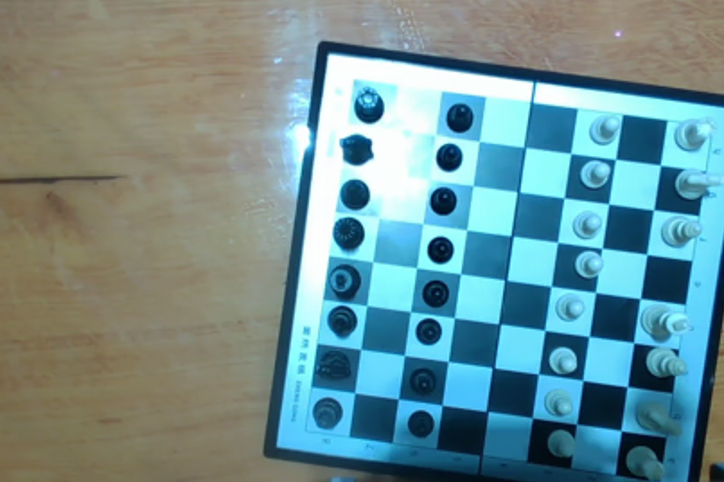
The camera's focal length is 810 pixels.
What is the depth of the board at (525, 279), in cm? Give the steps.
Real size: about 21.9 cm
Opposite edges: (293, 248), (722, 306)
Apparent size = sqrt((722 - 293)^2 + (306 - 248)^2) = 433 px
Distance = focal length * real size / apparent size = 810 * 21.9 / 433 = 41.0 cm
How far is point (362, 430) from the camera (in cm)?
41.1
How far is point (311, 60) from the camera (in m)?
0.422
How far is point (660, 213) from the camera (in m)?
0.409
